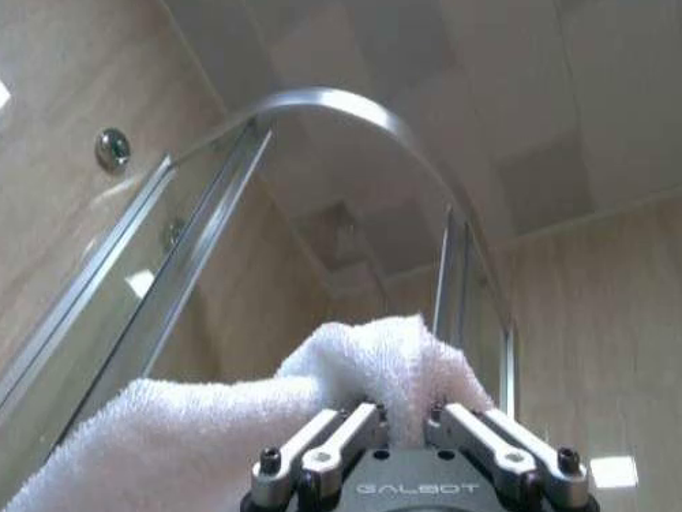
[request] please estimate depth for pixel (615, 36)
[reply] 1.31 m
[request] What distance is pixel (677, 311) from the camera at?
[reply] 1.24 m
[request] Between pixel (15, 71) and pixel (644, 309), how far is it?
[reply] 1.84 m
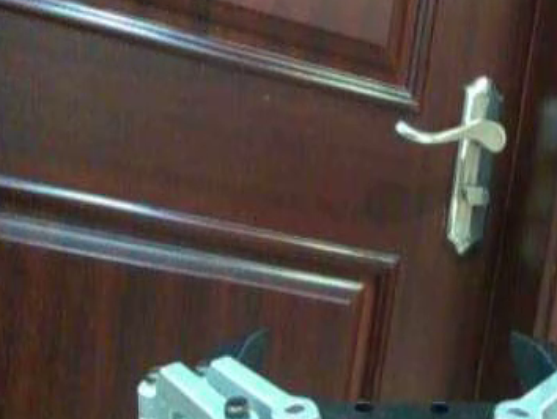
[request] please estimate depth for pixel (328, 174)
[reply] 0.57 m
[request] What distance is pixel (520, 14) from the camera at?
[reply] 0.55 m
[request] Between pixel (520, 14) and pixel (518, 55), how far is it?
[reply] 0.04 m
